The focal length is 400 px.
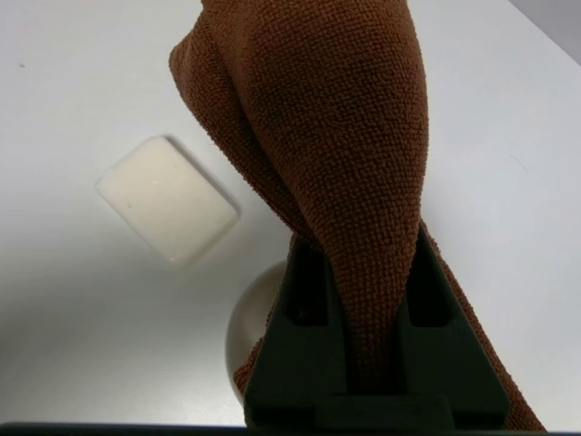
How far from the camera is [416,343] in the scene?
3.06 inches

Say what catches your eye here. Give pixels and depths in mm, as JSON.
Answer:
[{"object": "round off-white bowl", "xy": [249, 315], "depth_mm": 247}]

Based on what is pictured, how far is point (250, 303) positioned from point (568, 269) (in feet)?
0.99

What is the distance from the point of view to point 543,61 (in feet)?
1.32

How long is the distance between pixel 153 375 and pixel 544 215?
1.194ft

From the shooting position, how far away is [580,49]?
38.4 centimetres

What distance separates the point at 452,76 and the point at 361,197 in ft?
1.18

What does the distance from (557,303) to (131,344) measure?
35.6cm

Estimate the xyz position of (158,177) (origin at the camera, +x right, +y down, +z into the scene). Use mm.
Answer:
(-92, -29, 287)

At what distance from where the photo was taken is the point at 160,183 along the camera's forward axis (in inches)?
11.25

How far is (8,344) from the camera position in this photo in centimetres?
27.2

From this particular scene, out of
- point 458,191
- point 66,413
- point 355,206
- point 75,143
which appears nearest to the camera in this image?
point 355,206

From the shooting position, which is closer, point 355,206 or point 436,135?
point 355,206

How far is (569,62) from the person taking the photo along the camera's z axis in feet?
1.32

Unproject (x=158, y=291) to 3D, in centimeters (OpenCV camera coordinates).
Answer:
(-9.6, 5.4, 29.6)

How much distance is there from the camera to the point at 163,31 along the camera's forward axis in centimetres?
35.3

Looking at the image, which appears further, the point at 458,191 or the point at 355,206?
the point at 458,191

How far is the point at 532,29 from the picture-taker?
0.41 metres
